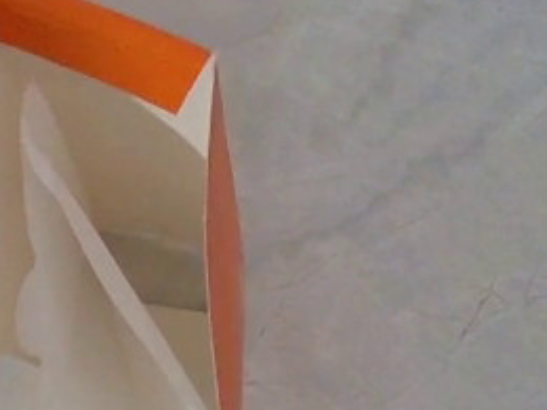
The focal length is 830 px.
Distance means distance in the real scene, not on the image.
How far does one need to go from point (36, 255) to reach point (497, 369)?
18.3 cm

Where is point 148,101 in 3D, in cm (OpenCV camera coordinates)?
(-2.5, -2.0, 16.5)

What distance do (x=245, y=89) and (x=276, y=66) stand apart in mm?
16

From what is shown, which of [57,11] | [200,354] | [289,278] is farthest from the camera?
[289,278]

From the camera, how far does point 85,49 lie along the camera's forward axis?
163 millimetres

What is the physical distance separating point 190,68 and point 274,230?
0.462ft

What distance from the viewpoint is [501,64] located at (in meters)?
0.342

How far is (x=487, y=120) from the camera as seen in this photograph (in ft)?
1.084

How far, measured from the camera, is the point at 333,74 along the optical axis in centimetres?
32.5

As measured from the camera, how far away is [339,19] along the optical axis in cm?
33.6

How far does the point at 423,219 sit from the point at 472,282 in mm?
28

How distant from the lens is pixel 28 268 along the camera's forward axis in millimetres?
165

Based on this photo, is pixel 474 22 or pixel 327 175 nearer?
pixel 327 175

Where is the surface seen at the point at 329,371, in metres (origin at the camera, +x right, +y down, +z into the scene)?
(0.018, 0.056, 0.278)

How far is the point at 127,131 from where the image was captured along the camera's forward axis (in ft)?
0.558

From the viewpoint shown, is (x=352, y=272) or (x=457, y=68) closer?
(x=352, y=272)

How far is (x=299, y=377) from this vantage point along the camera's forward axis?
0.275 m

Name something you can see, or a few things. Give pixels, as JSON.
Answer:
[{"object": "orange-and-white filter box", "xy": [106, 221]}]
